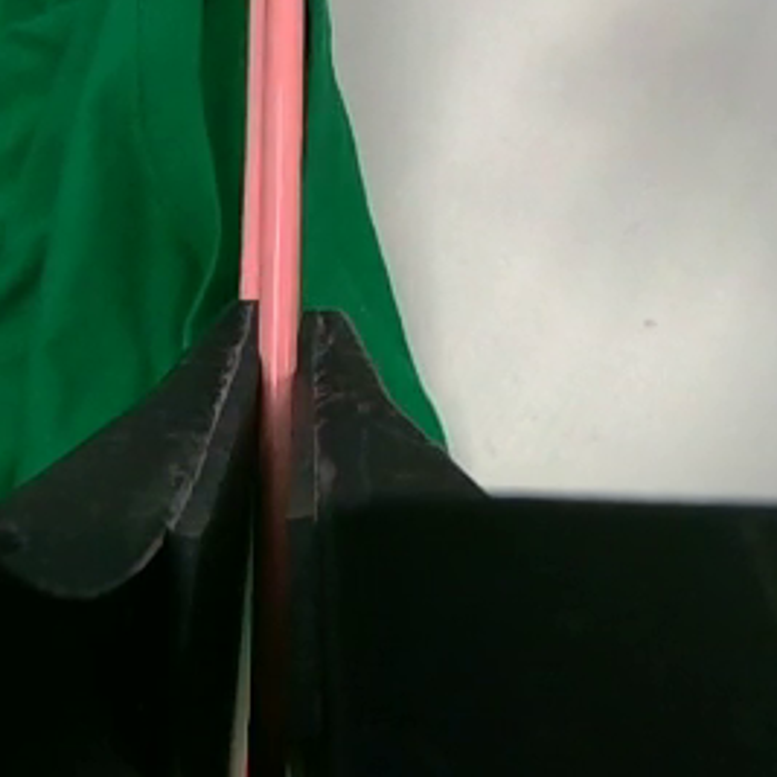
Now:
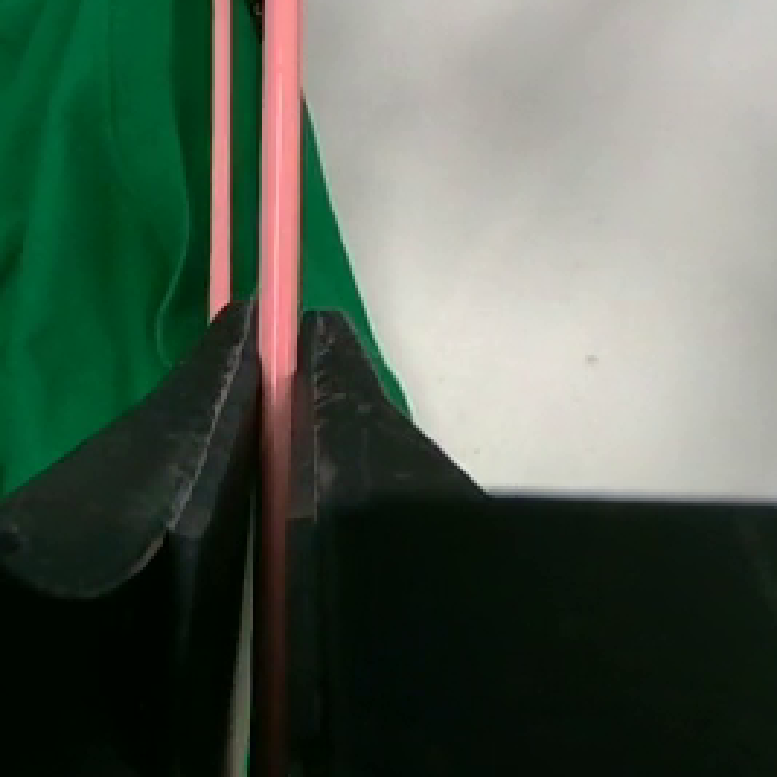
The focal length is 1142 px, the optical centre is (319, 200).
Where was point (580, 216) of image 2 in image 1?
[634, 178]
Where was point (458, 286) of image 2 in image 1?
[511, 252]
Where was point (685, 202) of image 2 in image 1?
[742, 161]
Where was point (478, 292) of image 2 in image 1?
[532, 257]
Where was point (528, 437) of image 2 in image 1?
[585, 404]
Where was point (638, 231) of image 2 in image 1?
[694, 192]
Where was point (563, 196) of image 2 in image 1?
[616, 158]
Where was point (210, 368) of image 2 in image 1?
on the gripper
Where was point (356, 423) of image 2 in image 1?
on the gripper
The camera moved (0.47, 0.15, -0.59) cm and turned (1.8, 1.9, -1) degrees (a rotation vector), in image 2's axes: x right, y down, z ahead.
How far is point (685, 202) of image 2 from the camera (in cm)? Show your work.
Same point in image 1: (742, 161)
Lens distortion: small
Corrected for the turn = (742, 161) rotated by (-1.8, -1.9, 1) degrees = (700, 204)
Disparity in x = 700 - 685 = 15 px
Pixels from centre = 700 - 319 = 381 px
Depth = (focal length · move right - pixels from centre · move ahead) / disparity = (1142 · 0.47 - 381 · (-0.59)) / 15 = (536.74 - (-224.79)) / 15 = 761.53 / 15 = 50.8 cm
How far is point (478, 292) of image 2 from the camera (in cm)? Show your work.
Same point in image 1: (532, 257)
Lens distortion: small
Corrected for the turn = (532, 257) rotated by (-1.8, -1.9, 1) degrees = (492, 296)
Disparity in x = 492 - 478 = 14 px
Pixels from centre = 492 - 319 = 173 px
Depth = (focal length · move right - pixels from centre · move ahead) / disparity = (1142 · 0.47 - 173 · (-0.59)) / 14 = (536.74 - (-102.07)) / 14 = 638.81 / 14 = 45.6 cm
